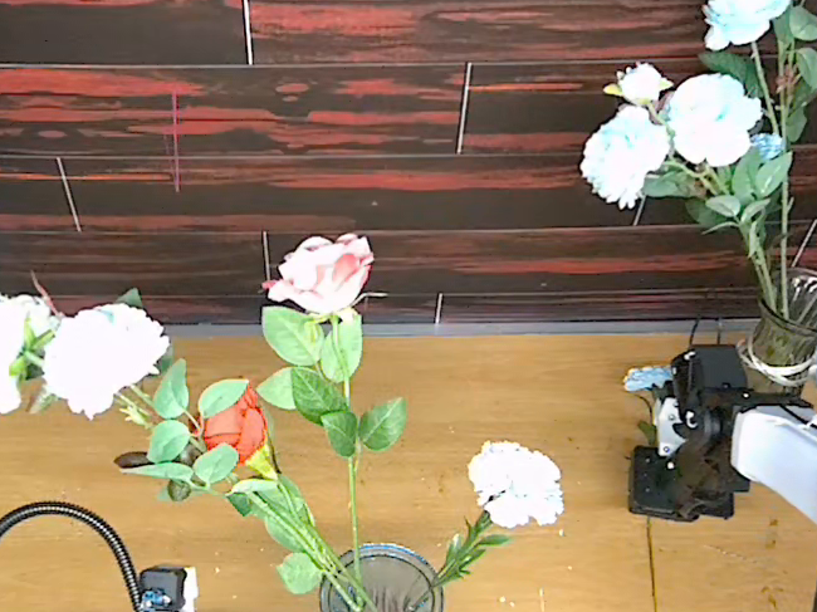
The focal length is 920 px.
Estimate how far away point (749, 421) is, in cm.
73.4
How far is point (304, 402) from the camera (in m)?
0.719
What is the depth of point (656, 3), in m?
0.895
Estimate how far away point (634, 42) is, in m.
0.921
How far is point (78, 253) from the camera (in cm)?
114.3
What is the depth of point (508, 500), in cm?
65.9
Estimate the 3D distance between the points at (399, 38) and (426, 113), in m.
0.094
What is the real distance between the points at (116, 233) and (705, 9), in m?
0.688
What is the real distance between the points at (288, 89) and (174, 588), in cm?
55.4
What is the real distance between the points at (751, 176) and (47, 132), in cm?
71.8
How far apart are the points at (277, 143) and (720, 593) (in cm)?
68.4
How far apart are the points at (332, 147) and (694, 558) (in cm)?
60.2
